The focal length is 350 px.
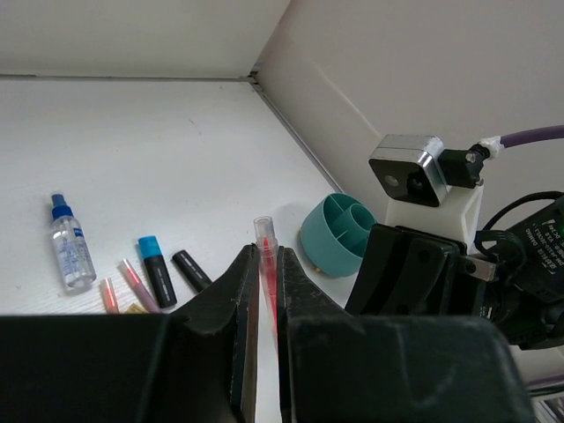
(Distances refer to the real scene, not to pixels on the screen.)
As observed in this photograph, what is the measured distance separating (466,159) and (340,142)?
2.300 ft

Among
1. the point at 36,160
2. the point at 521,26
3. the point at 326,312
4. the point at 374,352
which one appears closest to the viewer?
the point at 374,352

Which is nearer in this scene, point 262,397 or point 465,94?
point 262,397

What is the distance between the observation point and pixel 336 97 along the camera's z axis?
0.837m

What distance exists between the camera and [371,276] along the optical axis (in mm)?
212

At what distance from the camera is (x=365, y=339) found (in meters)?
0.032

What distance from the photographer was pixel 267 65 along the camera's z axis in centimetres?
93.0

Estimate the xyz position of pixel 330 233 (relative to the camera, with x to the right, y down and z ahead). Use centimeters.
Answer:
(7.8, 2.9, 58.3)

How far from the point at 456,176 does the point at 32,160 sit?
20.87 inches

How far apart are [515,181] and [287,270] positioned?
0.717 m

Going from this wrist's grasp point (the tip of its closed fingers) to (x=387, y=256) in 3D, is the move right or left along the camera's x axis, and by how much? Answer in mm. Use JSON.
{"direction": "right", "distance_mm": 68}

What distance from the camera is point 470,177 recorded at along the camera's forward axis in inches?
7.51

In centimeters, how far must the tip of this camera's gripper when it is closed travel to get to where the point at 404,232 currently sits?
10.1

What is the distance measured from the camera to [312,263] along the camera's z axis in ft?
2.148

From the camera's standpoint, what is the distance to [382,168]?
0.215 meters

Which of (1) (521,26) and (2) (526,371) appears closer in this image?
(1) (521,26)

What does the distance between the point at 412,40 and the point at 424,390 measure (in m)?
0.800

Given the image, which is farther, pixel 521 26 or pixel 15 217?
pixel 521 26

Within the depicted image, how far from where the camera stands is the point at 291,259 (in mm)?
125

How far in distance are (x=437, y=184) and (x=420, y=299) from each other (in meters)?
0.067

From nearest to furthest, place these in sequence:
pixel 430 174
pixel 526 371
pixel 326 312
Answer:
pixel 326 312 → pixel 430 174 → pixel 526 371

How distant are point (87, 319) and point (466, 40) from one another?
2.561ft

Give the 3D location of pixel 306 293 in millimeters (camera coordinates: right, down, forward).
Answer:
(6, 20, 91)

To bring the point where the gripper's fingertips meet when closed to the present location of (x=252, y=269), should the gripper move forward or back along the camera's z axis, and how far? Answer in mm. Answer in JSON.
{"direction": "back", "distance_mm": 36}

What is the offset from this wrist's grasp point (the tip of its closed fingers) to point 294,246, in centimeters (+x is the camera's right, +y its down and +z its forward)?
(2.5, 4.0, 50.9)

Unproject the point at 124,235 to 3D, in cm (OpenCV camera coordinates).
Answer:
(-22.6, 2.7, 48.5)

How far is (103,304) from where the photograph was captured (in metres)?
0.421
